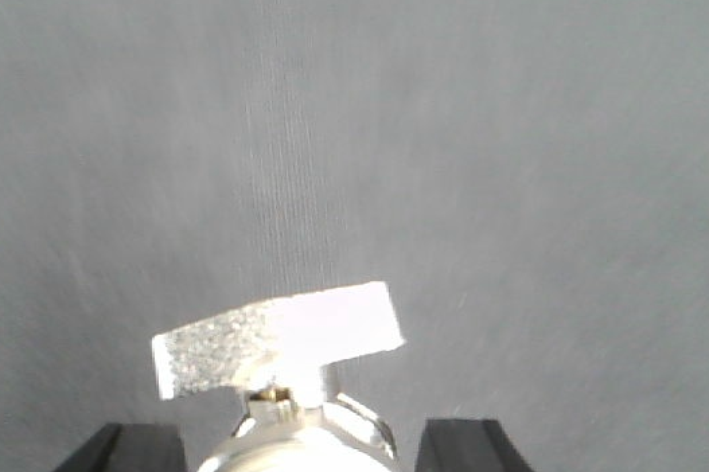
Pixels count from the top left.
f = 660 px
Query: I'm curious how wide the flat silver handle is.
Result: 1.4 centimetres.
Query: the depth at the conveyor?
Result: 34.2 centimetres.
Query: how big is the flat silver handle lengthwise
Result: 4.2 centimetres.
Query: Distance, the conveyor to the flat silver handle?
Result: 24.9 centimetres.
